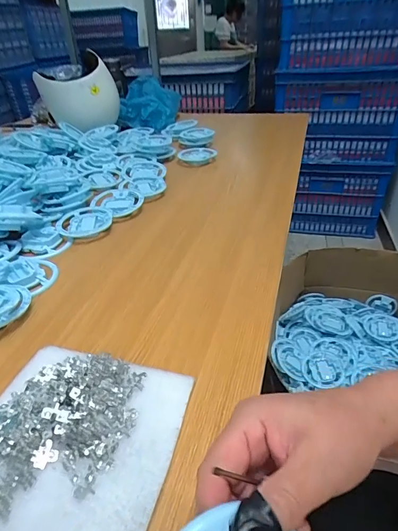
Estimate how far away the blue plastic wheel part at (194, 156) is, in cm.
95.2
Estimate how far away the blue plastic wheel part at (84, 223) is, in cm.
66.4
